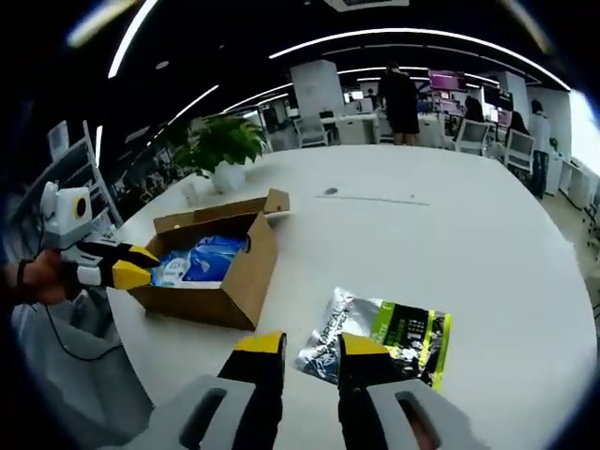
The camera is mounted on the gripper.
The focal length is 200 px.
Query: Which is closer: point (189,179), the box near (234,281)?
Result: the box near (234,281)
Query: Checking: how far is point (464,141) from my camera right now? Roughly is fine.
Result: 5 feet
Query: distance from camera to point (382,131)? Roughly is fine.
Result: 8 feet
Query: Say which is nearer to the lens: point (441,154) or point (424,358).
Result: point (424,358)
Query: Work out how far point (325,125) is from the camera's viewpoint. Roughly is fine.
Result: 10 feet
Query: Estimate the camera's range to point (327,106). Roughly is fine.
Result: 15 feet
